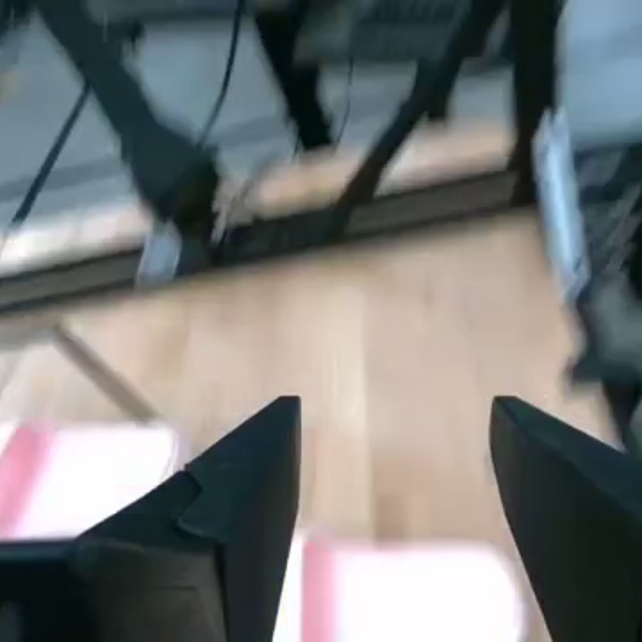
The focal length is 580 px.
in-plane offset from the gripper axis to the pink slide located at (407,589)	0.027 metres right / 0.233 metres down
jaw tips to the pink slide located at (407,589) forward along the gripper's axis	0.197 metres
